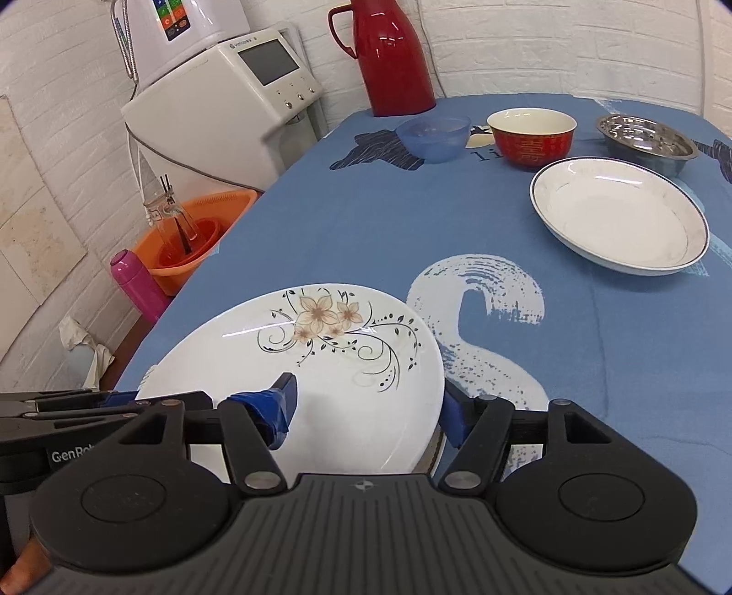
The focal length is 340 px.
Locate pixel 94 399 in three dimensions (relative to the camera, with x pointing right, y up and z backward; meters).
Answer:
(-0.167, -0.062, -0.153)

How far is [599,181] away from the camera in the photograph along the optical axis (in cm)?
27.8

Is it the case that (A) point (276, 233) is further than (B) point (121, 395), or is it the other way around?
(A) point (276, 233)

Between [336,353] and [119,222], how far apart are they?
0.922 meters

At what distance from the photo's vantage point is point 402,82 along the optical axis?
1.891 ft

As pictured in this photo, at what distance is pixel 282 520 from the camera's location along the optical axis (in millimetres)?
46

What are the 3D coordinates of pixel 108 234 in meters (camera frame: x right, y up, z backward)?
(-0.714, 0.176, -0.735)

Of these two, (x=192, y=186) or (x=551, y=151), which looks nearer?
(x=551, y=151)

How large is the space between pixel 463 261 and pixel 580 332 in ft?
0.372

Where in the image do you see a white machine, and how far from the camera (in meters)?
[228,92], 0.550 meters

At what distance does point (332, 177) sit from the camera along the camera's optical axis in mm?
466

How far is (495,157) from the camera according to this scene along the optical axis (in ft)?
1.284

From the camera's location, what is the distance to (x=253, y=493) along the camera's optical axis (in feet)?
0.170

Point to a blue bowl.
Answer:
[433,135]

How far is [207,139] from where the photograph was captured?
650mm

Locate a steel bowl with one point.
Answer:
(647, 142)

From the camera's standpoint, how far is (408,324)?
16.7 cm

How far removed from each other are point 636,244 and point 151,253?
914 millimetres

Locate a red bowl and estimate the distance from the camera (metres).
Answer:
(530, 137), 0.301 metres

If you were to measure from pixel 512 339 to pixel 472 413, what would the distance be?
0.435 ft
